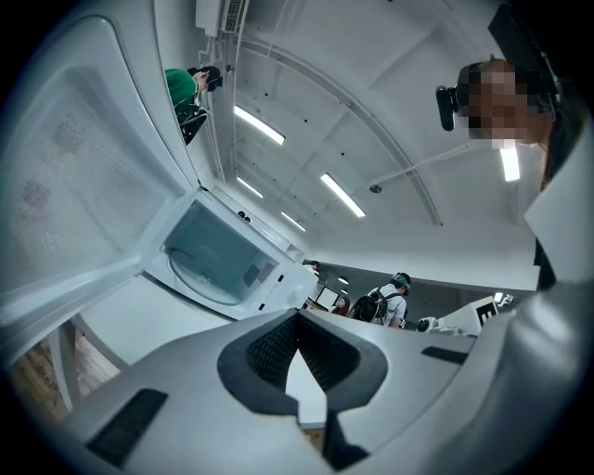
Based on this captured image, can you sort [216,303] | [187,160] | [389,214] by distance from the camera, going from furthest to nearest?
[389,214]
[216,303]
[187,160]

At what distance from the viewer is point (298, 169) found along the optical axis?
4.03 metres

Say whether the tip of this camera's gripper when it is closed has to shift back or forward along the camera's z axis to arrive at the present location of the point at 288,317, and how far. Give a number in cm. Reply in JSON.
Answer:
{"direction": "back", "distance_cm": 1.9}

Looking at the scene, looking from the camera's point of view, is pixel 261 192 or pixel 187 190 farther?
pixel 261 192

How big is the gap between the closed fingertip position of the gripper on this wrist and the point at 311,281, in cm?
32.7

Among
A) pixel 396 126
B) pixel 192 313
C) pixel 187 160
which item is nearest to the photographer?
pixel 187 160

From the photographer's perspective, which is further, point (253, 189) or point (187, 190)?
point (253, 189)

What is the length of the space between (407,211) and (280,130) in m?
3.72

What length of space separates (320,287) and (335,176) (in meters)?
2.79

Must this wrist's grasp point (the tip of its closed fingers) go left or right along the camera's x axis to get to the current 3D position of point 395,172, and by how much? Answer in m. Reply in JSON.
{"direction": "right", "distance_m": 1.941}

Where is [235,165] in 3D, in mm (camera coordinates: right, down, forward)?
(-2686, -3044, 5281)

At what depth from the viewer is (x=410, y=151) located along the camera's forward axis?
1.70 meters

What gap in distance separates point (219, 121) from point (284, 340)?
5.04 metres

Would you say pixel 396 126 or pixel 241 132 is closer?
pixel 396 126

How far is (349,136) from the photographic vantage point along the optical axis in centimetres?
235.6

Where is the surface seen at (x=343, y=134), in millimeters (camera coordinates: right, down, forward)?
(918, -2069, 2389)

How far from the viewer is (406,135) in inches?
61.28

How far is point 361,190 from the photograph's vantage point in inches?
127.36

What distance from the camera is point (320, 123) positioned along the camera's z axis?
2442 millimetres

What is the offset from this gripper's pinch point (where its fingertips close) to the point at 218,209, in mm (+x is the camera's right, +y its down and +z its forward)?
(-193, -118, 186)

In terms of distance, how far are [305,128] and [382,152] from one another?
1.76 meters

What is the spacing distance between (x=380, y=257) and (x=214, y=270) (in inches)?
143.39

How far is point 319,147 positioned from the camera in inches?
116.77

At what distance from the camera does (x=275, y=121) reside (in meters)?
2.86

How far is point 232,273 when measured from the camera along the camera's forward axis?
0.55m

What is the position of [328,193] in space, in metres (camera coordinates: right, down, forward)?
(0.911, -1.341, 4.139)

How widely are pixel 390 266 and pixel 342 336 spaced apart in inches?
140.15
